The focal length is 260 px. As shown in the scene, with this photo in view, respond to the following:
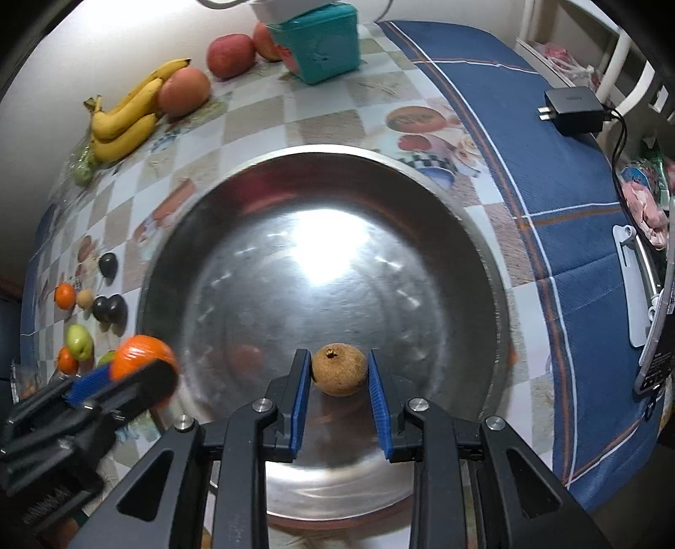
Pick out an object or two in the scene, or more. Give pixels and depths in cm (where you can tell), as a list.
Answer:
- small brown round fruit [338,368]: 11.0 cm
- steel bowl [472,236]: 12.0 cm
- teal box [324,52]

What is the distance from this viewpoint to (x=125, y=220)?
221 mm

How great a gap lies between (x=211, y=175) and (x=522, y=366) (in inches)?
11.39

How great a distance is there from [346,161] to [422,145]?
0.245 ft

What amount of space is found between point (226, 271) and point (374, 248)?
0.106 m

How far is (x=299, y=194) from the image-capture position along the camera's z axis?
0.558 ft

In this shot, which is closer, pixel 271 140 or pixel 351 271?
pixel 351 271

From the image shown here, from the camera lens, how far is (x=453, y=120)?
17.4 cm

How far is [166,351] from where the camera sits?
0.108 m

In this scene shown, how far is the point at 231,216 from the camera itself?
0.570 feet

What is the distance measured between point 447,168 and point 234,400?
22.6 centimetres

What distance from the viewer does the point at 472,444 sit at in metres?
0.063

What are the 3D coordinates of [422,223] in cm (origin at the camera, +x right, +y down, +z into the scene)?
(5.1, -3.9, 14.3)

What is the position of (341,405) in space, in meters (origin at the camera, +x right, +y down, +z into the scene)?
(0.003, 0.069, 0.145)

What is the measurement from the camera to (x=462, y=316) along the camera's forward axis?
0.435ft

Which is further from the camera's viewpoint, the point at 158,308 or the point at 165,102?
the point at 165,102

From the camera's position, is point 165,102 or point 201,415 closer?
point 201,415

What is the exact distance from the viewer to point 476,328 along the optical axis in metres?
0.123
